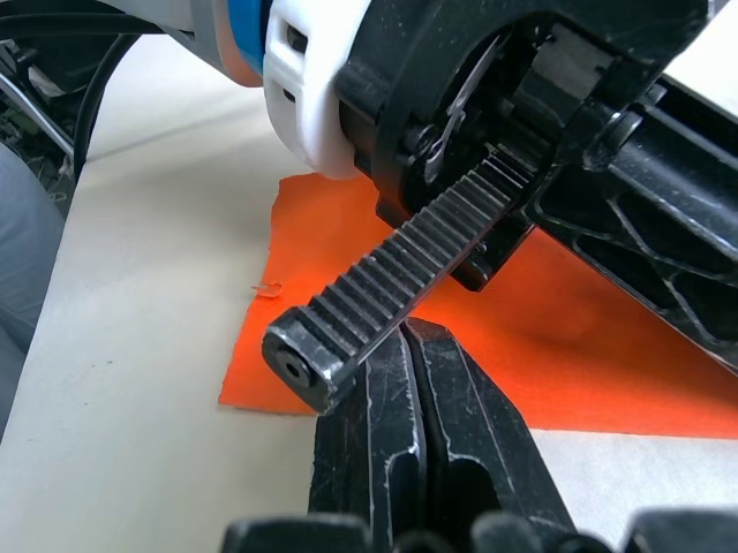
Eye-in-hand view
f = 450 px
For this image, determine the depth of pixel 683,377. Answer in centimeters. 8.6 centimeters
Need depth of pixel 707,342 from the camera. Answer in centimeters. 7.0 centimeters
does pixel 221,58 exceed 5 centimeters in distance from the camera Yes
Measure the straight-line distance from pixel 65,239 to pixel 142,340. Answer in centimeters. 6.6 centimeters
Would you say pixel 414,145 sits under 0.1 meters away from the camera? Yes
